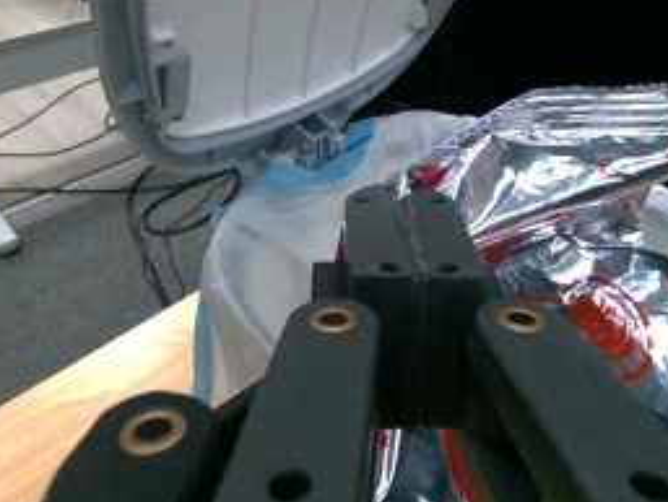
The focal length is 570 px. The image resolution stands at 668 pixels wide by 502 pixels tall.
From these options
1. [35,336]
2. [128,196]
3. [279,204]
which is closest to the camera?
[279,204]

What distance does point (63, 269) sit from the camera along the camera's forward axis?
1469mm

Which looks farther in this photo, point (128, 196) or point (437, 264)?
point (128, 196)

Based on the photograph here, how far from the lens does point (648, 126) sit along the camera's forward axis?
127 mm

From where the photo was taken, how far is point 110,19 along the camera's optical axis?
0.505 ft

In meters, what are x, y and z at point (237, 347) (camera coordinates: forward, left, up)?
(0.194, 0.032, -0.033)

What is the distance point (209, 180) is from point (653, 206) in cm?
162.6

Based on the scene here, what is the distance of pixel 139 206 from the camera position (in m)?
1.669

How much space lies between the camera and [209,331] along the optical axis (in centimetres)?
21.6

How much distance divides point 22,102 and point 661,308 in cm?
242.7

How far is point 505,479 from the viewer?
0.073m

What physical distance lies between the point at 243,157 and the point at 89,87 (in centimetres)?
224.8

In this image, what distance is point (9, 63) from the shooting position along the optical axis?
1.623 metres

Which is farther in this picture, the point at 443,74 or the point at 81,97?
the point at 81,97

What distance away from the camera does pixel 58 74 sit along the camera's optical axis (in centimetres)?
174.0

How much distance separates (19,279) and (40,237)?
0.523 ft

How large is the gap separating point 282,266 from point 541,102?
0.142 m

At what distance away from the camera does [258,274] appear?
236 mm

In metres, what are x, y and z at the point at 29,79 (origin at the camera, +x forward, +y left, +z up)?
(1.686, 0.893, 0.506)

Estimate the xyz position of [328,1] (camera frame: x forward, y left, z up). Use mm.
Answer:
(225, 2, 100)

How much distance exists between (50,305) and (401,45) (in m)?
1.318

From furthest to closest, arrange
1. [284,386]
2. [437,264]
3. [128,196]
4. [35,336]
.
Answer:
[128,196]
[35,336]
[437,264]
[284,386]
